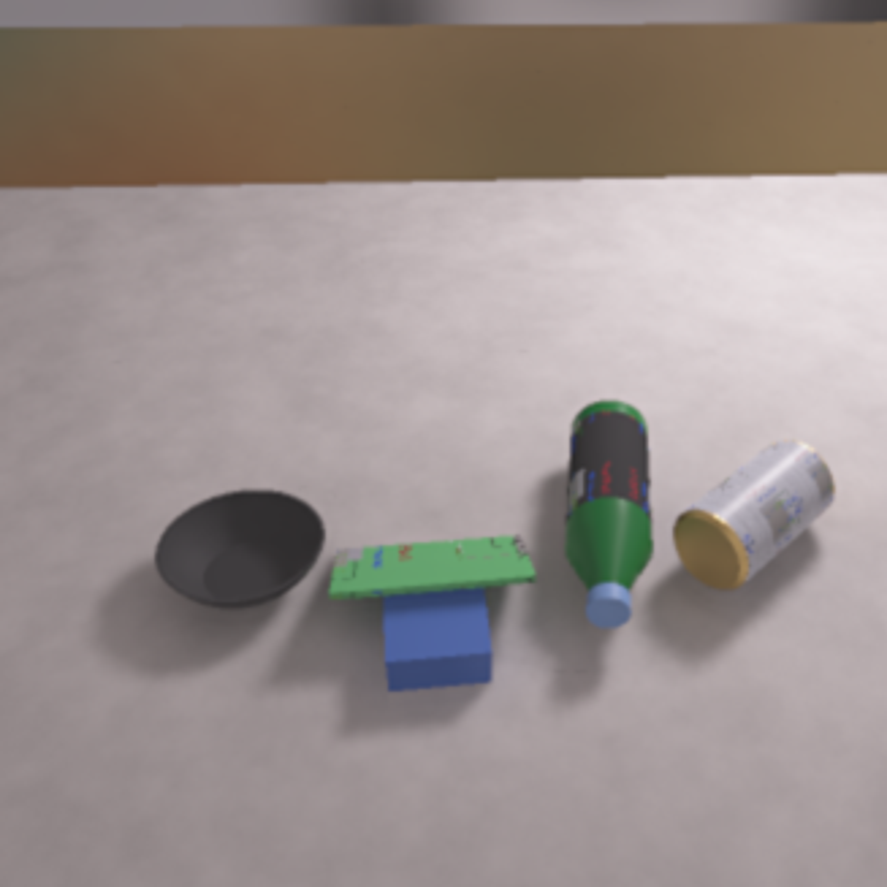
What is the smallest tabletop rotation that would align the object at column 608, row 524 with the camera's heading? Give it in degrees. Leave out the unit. 9
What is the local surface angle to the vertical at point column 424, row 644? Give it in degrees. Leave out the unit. 88
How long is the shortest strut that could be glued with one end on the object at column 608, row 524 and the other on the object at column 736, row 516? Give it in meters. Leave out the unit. 0.015
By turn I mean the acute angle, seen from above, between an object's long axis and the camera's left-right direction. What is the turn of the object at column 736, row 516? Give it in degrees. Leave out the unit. 42
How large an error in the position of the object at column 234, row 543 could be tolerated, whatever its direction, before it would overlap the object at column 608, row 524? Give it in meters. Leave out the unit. 0.171
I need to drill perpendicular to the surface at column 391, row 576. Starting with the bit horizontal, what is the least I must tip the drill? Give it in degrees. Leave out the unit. 67
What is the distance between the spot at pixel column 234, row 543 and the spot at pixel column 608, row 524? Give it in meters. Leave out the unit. 0.284
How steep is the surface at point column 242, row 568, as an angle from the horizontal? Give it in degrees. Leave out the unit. 0
